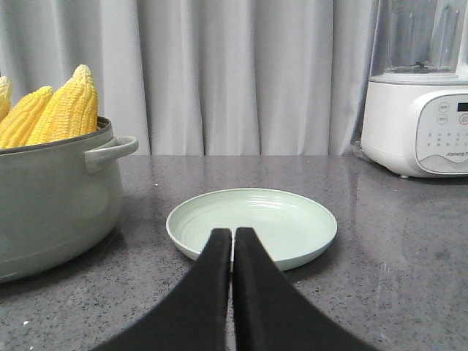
- I need to line up with the green plate. How far sideways? Give it in mm. Reply in plain English.
- Maybe 69 millimeters to the right.
- The green plate: still ahead of the fingertips after they advance 400 millimeters in the direction they face?
- no
